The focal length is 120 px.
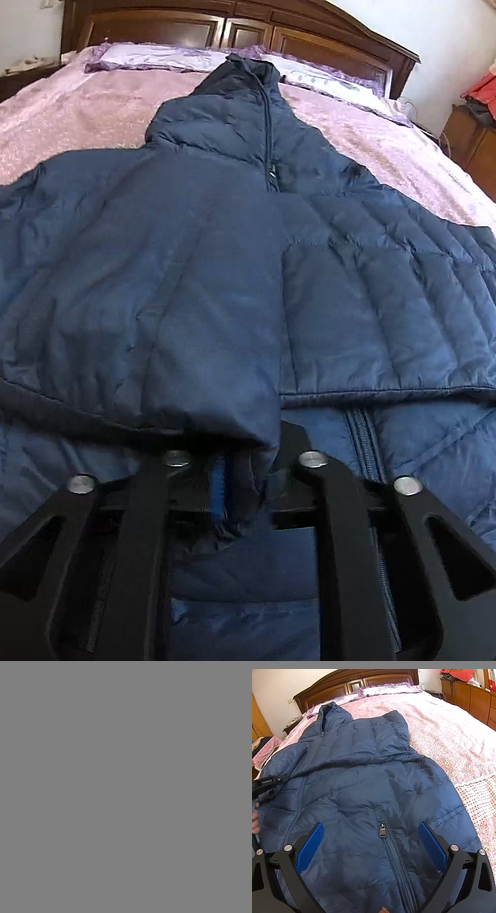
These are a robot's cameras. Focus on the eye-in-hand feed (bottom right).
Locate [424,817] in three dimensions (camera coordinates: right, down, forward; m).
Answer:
(0.066, 0.035, 0.137)

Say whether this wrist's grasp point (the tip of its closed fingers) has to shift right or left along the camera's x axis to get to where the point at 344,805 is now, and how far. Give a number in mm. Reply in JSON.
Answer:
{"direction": "left", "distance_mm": 45}

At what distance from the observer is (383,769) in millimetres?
208

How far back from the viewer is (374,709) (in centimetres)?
59.6

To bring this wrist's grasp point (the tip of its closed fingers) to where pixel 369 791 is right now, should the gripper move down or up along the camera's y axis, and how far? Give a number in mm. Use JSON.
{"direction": "up", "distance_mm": 37}

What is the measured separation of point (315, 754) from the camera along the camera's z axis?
290mm

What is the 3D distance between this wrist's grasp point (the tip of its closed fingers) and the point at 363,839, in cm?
3.6

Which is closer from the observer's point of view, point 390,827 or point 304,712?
point 390,827

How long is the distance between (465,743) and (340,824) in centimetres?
41.6

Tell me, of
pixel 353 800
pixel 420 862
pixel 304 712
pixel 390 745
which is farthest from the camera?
pixel 304 712

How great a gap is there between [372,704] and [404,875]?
3.209ft

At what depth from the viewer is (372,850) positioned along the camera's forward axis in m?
0.138

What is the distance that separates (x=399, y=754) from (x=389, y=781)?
7.9 cm

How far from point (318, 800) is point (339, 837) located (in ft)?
0.288

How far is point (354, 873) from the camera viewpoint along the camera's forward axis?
116 mm

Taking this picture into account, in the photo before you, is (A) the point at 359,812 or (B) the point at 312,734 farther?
(B) the point at 312,734

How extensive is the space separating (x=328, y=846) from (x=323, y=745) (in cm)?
29.3

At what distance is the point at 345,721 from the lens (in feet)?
1.243

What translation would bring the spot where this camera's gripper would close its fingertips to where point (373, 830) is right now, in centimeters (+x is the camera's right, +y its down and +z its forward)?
(0.1, 1.7, 2.7)

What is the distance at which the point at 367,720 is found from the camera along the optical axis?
316 mm

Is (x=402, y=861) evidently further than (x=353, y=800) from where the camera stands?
No

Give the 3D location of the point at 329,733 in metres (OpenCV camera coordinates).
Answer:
(-0.167, -0.220, 0.377)

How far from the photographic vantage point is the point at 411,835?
136 mm

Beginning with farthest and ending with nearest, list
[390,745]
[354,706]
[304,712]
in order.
[304,712]
[354,706]
[390,745]

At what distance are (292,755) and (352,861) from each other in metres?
0.323

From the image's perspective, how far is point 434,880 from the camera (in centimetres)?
9.2

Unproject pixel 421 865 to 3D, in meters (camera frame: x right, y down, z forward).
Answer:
(0.057, 0.090, 0.110)
